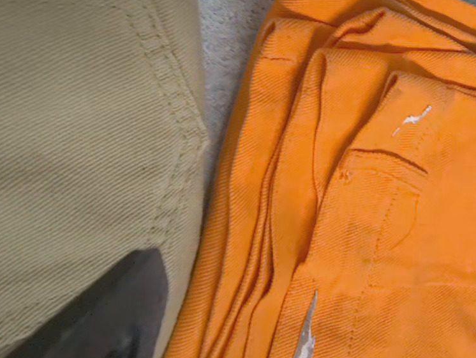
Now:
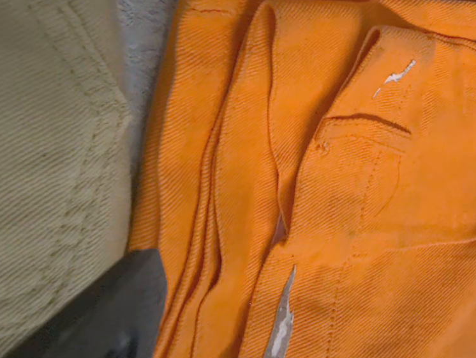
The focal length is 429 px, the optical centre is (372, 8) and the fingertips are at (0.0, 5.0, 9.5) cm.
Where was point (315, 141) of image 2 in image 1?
[340, 170]
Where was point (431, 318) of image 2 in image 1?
[440, 354]
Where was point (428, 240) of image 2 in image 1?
[440, 278]
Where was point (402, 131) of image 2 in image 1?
[419, 169]
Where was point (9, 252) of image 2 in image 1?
[114, 245]
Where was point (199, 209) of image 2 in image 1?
[258, 224]
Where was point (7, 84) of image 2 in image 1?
[125, 111]
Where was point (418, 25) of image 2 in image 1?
[442, 76]
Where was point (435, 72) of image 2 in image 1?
[453, 119]
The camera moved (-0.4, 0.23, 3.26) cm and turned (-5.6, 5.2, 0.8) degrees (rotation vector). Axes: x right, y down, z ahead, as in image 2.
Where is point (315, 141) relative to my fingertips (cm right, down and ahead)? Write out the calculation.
Match in image 1: (340, 170)
Lens distortion: small, but non-square pixels can throw off triangulation
Estimated depth ~ 18.8 cm
Right of the camera ~ -2.5 cm
Down from the camera ~ 5.4 cm
From the fingertips = (right, down, depth) - fingertips = (-2.5, 5.4, 18.8) - (0.0, 5.0, 9.5) = (-2.5, 0.4, 9.3) cm
Between the fingers? no
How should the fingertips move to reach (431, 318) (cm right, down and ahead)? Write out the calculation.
Match in image 1: (440, 354)
Lens distortion: small
With the camera's turn undone = (440, 354) rotated by (5.6, -5.2, -0.8) degrees = (401, 286)
Parallax in y = 286 - 318 = -32 px
Pixels from centre = 286 - 8 = 278 px
Depth = (focal length * move down - pixels from centre * move ahead) / parallax = (429 * 0.23 - 278 * 3.26) / (-32) = (98.67 - 906.28) / (-32) = -807.61 / (-32) = 25.2 cm
Right of the camera ~ 3.5 cm
Down from the camera ~ 17.0 cm
From the fingertips = (right, down, depth) - fingertips = (3.5, 17.0, 25.2) - (0.0, 5.0, 9.5) = (3.5, 12.0, 15.7) cm
Between the fingers? no
